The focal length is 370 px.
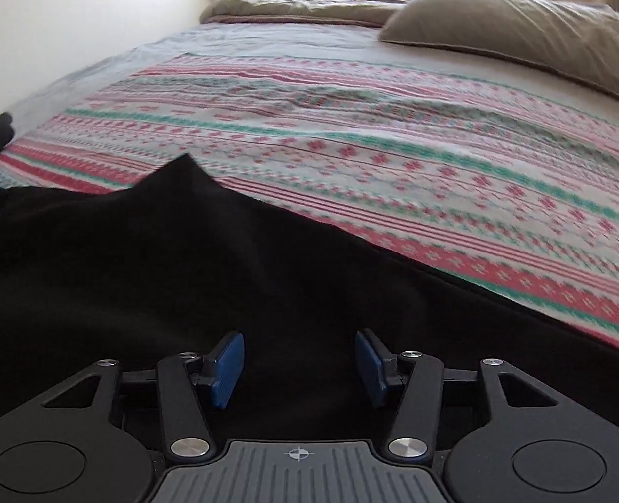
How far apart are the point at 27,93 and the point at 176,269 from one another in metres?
1.500

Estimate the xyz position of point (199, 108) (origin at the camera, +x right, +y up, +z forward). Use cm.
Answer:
(-13.2, 17.3, 41.2)

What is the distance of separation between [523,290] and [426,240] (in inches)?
2.59

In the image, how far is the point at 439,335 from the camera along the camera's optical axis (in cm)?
15.6

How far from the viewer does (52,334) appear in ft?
0.472

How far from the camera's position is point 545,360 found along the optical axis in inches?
5.47

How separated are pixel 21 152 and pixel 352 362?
1.719 ft

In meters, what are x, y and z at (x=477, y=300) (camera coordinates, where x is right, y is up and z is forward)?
(0.081, -0.024, 0.166)

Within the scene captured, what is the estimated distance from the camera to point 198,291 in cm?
17.3

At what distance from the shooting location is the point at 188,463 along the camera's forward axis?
2.06 inches

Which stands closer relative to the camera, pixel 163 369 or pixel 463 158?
pixel 163 369

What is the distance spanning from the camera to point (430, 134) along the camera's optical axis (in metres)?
0.327

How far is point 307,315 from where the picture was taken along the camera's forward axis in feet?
0.520

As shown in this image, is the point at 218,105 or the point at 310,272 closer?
the point at 310,272

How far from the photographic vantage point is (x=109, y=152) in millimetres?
343

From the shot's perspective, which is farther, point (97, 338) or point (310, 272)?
point (310, 272)

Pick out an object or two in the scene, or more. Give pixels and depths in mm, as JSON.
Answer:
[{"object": "grey pillow", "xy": [534, 39], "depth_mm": 540}]

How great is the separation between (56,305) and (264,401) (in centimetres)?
12.1
